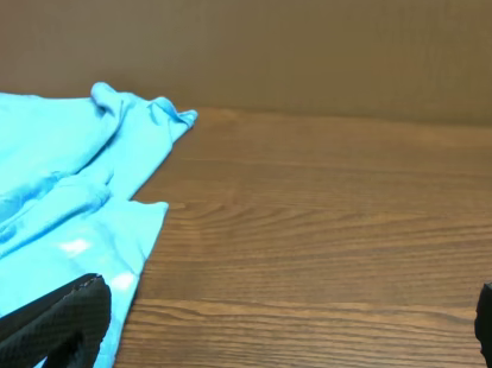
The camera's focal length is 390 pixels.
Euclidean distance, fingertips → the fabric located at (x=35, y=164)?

419 mm

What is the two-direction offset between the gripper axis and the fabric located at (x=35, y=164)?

278 mm to the left; 111 mm down

